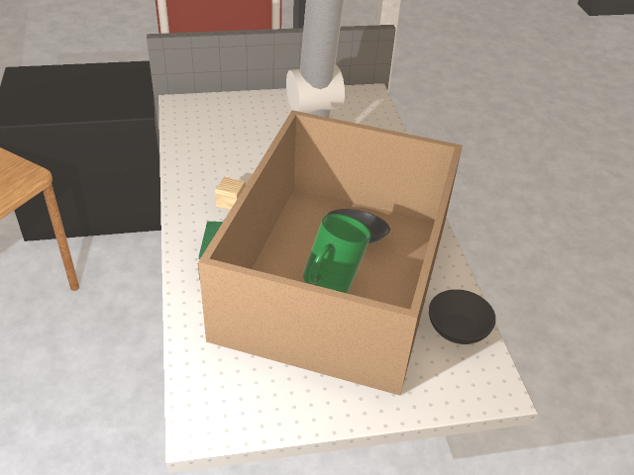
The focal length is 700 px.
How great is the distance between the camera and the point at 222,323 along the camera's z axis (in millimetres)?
1018

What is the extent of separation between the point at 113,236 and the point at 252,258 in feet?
4.73

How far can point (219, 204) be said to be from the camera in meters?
1.28

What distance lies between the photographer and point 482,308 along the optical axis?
1.10 meters

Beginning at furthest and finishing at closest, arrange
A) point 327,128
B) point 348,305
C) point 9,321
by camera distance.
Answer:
point 9,321 > point 327,128 > point 348,305

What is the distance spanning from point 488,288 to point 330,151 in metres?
1.28

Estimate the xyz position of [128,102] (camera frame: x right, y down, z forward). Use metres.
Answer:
(-0.602, -0.431, 2.242)

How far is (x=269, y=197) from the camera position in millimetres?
1180

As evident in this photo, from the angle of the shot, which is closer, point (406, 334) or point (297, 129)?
point (406, 334)

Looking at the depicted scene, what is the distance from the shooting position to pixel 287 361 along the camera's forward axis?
3.388 feet

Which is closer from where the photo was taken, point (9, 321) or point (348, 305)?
point (348, 305)

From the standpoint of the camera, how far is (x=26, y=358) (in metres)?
2.07

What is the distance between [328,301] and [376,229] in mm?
353

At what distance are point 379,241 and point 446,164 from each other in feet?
0.58

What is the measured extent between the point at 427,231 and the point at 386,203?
0.297ft

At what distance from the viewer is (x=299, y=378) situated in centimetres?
102.0

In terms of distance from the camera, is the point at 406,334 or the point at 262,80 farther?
the point at 262,80

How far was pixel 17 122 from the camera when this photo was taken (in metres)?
2.13

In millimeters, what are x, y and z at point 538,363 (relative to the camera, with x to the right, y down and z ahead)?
(674, 384, 2140)

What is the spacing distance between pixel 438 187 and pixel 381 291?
22.1cm

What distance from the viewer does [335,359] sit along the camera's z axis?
39.22 inches

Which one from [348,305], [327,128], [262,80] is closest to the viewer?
[348,305]

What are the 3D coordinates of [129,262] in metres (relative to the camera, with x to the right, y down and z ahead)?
(-0.634, 0.085, 2.375)
